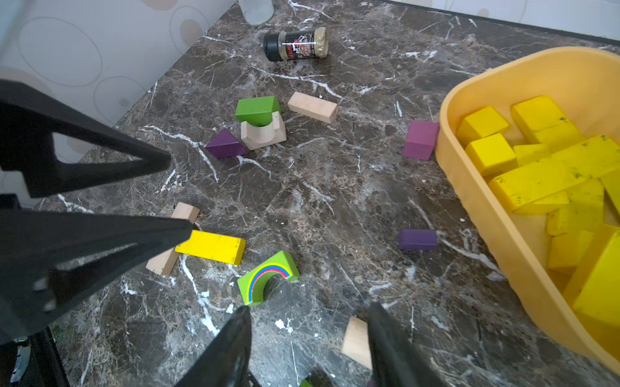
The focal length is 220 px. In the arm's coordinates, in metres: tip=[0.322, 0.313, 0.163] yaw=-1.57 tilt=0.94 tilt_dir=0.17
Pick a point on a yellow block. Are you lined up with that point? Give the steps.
Yellow block: pixel (218, 247)
Spot straight below the gripper: (342, 309)
Offset right in the picture ≈ -0.147 m
Offset up in the picture ≈ 0.062 m
Picture right, in the arm's axes = (cos(yaw), sin(yaw)) = (cos(-1.57), sin(-1.57)) = (0.001, -1.000)
Picture up, in the arm's axes = (-sin(yaw), cos(yaw)) = (1.000, 0.001)
Move = offset right × picture right + offset up × picture up = -0.147 × (0.001, -1.000) + 0.062 × (1.000, 0.001) = (0.062, 0.147) m
New position = tip + move = (0.322, 0.313) + (0.062, 0.147) = (0.384, 0.460) m
Length of the move = √(0.062² + 0.147²) = 0.160 m
Lined up (within 0.02 m)? 0.160 ≥ 0.02, so no
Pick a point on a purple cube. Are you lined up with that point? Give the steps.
Purple cube: pixel (420, 143)
Spot straight below the gripper: (342, 309)
Offset right in the picture ≈ 0.101 m
Offset up in the picture ≈ 0.157 m
Picture right, in the arm's axes = (cos(yaw), sin(yaw)) = (cos(-1.57), sin(-1.57)) = (0.001, -1.000)
Picture up, in the arm's axes = (-sin(yaw), cos(yaw)) = (1.000, 0.001)
Move = offset right × picture right + offset up × picture up = 0.101 × (0.001, -1.000) + 0.157 × (1.000, 0.001) = (0.157, -0.101) m
New position = tip + move = (0.322, 0.313) + (0.157, -0.101) = (0.479, 0.212) m
Length of the move = √(0.157² + (-0.101)²) = 0.187 m
Lined up (within 0.02 m)? 0.187 ≥ 0.02, so no
